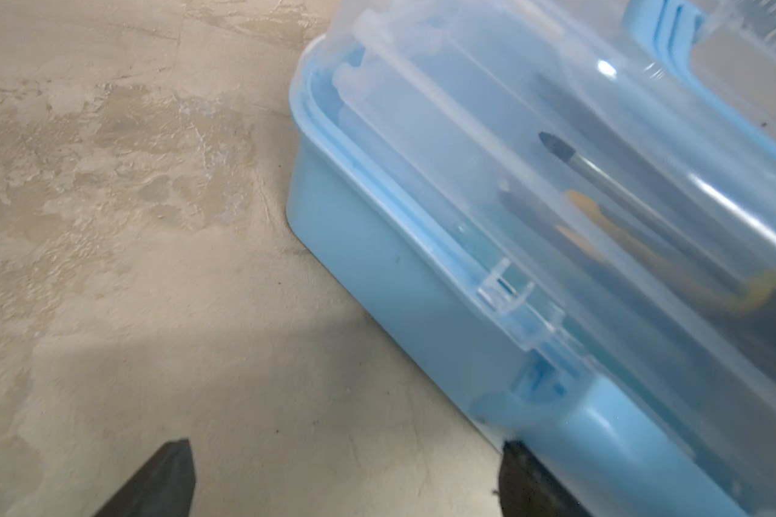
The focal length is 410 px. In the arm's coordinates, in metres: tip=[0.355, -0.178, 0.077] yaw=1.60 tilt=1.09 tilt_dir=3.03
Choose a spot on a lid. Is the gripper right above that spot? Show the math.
Lid: at (603, 88)
Where the gripper would land: (294, 492)
Offset right in the image ≈ 0.041 m
Offset up in the image ≈ 0.060 m
Image right, in the arm's axes = (cos(yaw), sin(yaw)) = (cos(1.60), sin(1.60)) = (-0.029, 1.000)
Image up, in the arm's axes = (-sin(yaw), cos(yaw)) = (-1.000, -0.029)
Move = offset right × image right + offset up × image up = 0.041 × (-0.029, 1.000) + 0.060 × (-1.000, -0.029) = (-0.061, 0.039) m
New position = tip + move = (0.355, -0.178) + (-0.061, 0.039) = (0.294, -0.139) m
Length of the move = √((-0.061)² + 0.039²) = 0.072 m
Lined up (within 0.02 m)? 0.072 ≥ 0.02, so no
